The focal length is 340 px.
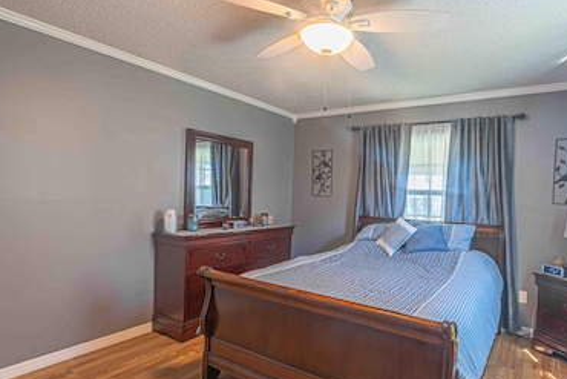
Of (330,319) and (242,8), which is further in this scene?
(242,8)

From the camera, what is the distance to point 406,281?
2.31 m

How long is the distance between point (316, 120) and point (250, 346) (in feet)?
10.7

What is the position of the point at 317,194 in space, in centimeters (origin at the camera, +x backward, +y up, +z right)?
(-463, -8, 54)

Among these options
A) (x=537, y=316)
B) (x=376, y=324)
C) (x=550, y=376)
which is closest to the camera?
(x=376, y=324)

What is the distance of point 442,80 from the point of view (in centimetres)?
306

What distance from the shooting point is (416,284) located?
2225 mm

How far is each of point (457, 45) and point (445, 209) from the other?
1761 mm

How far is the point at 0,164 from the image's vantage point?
8.75 feet

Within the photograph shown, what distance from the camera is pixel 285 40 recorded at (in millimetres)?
2113

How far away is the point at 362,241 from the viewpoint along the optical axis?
3.57m

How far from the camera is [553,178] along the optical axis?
2.86 meters

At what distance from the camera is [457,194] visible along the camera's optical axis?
3.35 meters

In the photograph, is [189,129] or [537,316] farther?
[189,129]

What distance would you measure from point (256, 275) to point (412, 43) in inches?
80.3

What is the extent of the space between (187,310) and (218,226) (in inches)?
40.5

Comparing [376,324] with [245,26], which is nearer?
[376,324]

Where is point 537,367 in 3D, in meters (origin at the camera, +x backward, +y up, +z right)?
(-2.31, -1.41, 2.01)

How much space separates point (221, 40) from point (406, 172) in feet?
7.66

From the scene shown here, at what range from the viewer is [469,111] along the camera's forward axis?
339cm

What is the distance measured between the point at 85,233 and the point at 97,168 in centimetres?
54

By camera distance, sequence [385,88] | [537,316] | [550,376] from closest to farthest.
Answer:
[550,376] → [537,316] → [385,88]

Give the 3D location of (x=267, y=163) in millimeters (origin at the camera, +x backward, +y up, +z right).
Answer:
(-4598, 323, -131)
